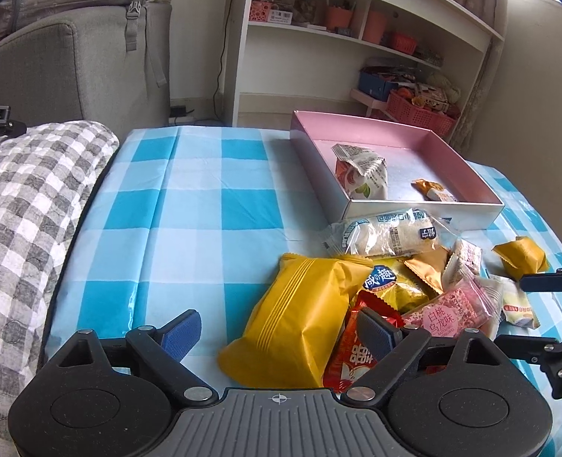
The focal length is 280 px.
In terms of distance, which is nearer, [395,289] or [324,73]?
[395,289]

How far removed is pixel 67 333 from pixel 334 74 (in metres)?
1.374

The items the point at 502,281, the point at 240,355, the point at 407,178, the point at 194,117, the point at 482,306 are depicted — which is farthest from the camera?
the point at 194,117

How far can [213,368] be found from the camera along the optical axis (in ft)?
0.498

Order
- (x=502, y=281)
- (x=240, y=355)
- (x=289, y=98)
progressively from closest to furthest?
(x=240, y=355) < (x=502, y=281) < (x=289, y=98)

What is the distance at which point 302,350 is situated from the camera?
0.124m

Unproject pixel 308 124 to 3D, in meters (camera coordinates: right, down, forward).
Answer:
(0.038, -0.144, 0.366)

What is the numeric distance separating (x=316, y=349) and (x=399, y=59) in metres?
1.417

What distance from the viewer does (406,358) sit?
71 mm

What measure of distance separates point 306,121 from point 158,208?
0.231 meters

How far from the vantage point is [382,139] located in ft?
1.328

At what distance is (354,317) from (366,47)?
4.414 ft

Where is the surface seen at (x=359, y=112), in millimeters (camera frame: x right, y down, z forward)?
(407, -610, 1329)

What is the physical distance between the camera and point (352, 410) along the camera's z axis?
5.2 cm

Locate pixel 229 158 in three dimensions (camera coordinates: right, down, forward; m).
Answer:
(-0.060, -0.082, 0.313)

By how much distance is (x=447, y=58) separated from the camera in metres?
0.948

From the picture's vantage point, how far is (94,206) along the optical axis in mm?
228

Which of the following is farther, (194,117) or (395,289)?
(194,117)

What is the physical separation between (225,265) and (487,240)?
322mm

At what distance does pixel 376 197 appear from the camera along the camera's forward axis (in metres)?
0.264

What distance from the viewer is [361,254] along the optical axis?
0.210 metres

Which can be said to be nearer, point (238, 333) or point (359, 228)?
point (238, 333)

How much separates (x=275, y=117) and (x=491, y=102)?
99.9 cm
